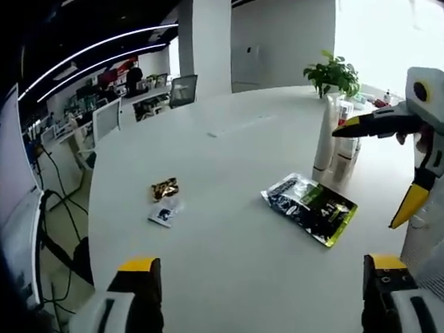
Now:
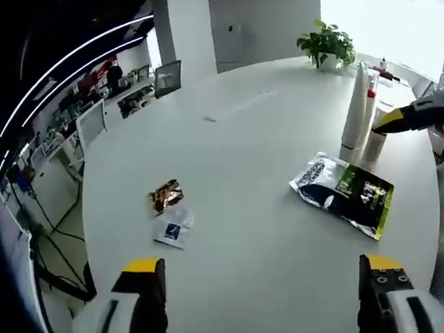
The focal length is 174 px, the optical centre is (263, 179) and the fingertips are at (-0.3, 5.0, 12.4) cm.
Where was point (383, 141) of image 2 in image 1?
[351, 165]
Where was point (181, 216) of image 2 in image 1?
[174, 204]
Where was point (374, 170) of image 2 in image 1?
[341, 191]
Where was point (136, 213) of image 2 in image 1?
[137, 198]
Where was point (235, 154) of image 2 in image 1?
[226, 165]
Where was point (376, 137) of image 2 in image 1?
[342, 160]
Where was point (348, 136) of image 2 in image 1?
[319, 159]
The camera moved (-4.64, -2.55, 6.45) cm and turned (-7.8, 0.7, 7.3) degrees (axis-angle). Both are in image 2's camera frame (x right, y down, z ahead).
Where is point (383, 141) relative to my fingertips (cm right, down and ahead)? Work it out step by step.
Same point in image 1: (351, 165)
Lens distortion: too large to triangulate
Depth ~ 22.9 cm
Right of the camera ~ 19.5 cm
Down from the camera ~ -6.1 cm
From the fingertips = (right, down, depth) - fingertips = (19.5, -6.1, 22.9) - (-0.3, 5.0, 12.4) = (19.8, -11.1, 10.5) cm
Is that point where the fingertips would close? no
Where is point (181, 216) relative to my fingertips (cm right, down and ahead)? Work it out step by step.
Same point in image 1: (174, 204)
Lens distortion: too large to triangulate
Depth ~ 24.3 cm
Right of the camera ~ -12.7 cm
Down from the camera ~ 5.8 cm
From the fingertips = (right, down, depth) - fingertips = (-12.7, 5.8, 24.3) - (-0.3, 5.0, 12.4) = (-12.4, 0.8, 11.9) cm
Is that point where the fingertips would close? no
